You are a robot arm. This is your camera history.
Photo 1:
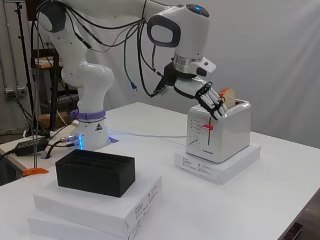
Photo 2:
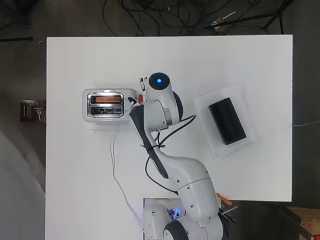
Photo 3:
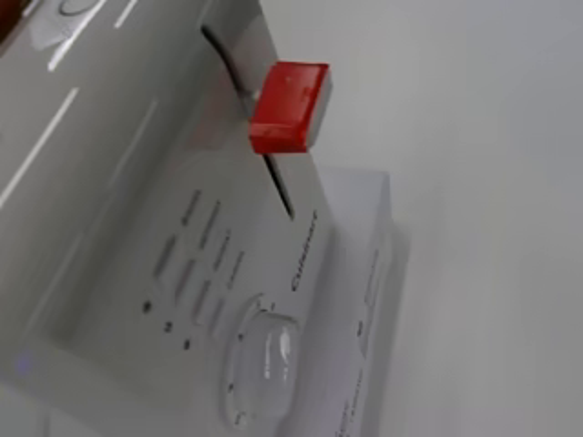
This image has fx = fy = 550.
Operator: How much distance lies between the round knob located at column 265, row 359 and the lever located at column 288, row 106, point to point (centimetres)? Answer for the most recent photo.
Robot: 10.0 centimetres
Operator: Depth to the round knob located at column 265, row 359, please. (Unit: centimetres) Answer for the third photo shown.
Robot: 21.6 centimetres
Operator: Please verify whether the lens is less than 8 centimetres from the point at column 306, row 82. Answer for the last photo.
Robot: no
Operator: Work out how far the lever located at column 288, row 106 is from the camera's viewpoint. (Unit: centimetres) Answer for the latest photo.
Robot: 17.6 centimetres
